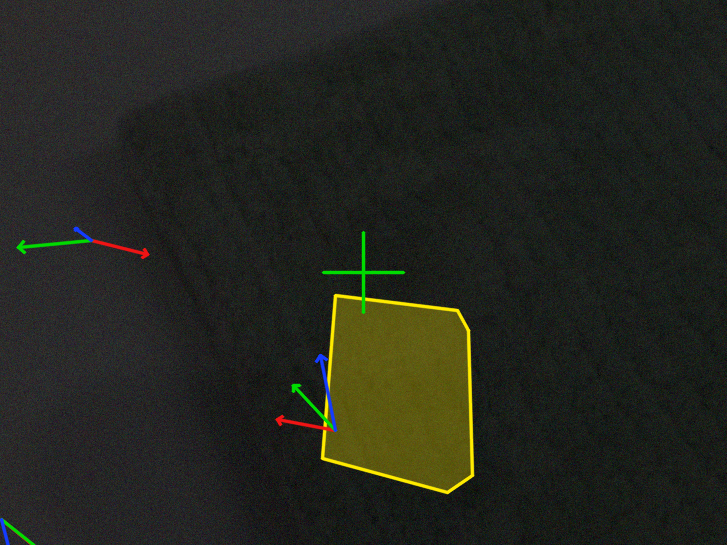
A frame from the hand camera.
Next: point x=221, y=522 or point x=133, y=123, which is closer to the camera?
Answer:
point x=221, y=522
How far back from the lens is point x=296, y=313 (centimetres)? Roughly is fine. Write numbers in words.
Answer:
twenty-one centimetres
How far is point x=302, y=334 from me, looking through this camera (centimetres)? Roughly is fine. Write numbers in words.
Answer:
twenty-one centimetres
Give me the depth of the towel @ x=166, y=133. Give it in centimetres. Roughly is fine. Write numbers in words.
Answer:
twenty-three centimetres
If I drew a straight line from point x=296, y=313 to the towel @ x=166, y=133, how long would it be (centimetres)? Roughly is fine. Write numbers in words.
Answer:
six centimetres
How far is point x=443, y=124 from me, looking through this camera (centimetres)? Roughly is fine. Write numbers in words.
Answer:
twenty-five centimetres
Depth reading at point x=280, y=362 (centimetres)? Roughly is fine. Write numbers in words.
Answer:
twenty-one centimetres
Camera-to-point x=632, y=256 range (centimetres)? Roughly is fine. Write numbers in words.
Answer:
twenty-three centimetres
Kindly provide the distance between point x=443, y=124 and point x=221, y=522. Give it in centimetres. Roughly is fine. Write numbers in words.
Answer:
twelve centimetres
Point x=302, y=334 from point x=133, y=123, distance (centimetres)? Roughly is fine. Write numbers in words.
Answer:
seven centimetres
